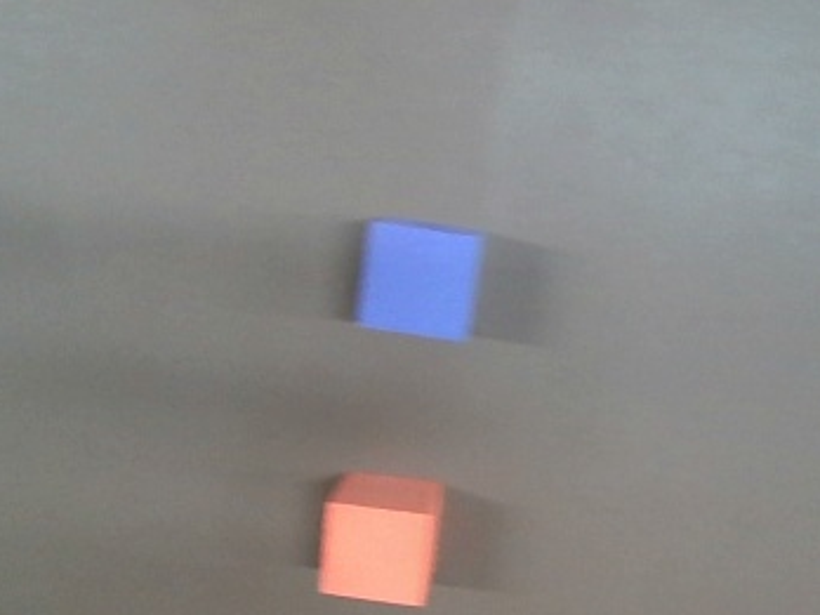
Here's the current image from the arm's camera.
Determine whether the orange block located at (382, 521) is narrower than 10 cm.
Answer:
Yep
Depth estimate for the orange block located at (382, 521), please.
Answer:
About 54.4 cm
